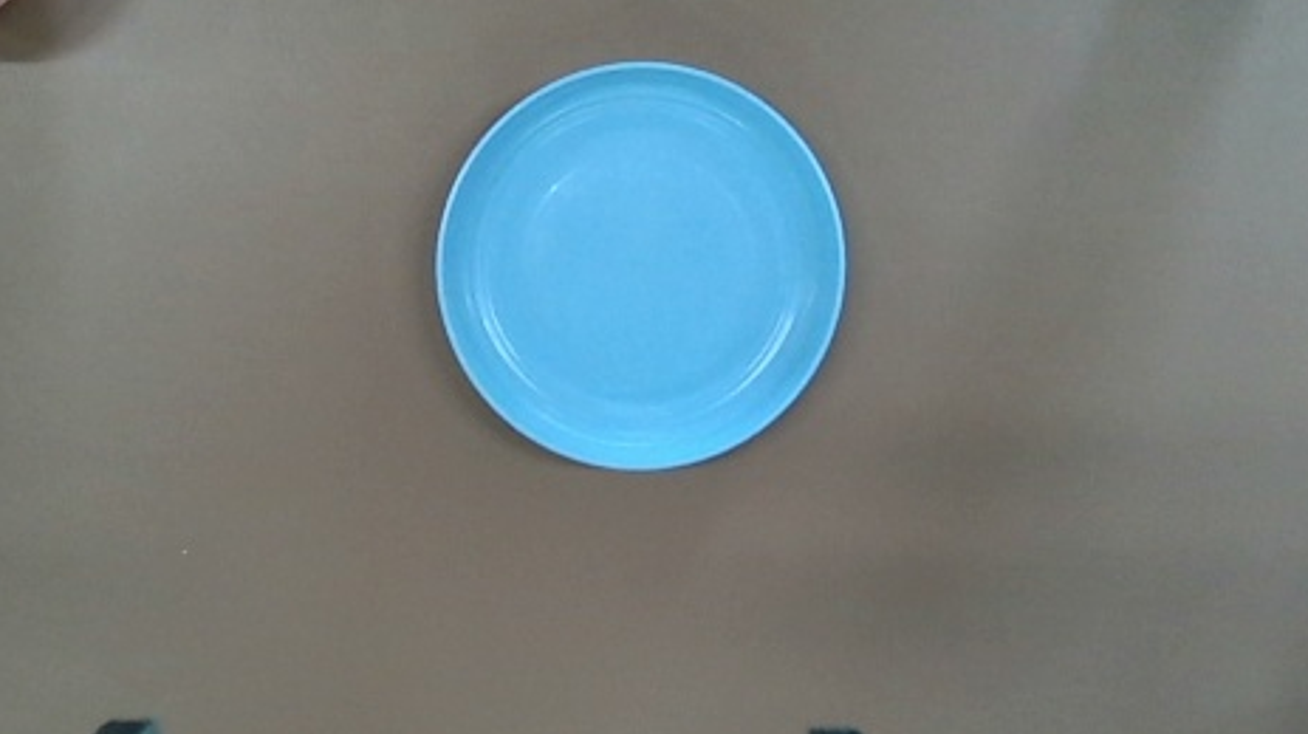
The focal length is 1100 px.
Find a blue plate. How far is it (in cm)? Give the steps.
Position in the image: (637, 266)
Edges: (436, 265), (843, 265)
Apparent size = 843 - 436 = 407 px
Real size ≈ 20.0 cm
Depth = focal length · real size / apparent size = 1100 · 20.0 / 407 = 54.1 cm
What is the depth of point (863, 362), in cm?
56.0
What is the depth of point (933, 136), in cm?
54.4
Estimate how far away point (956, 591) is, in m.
0.576
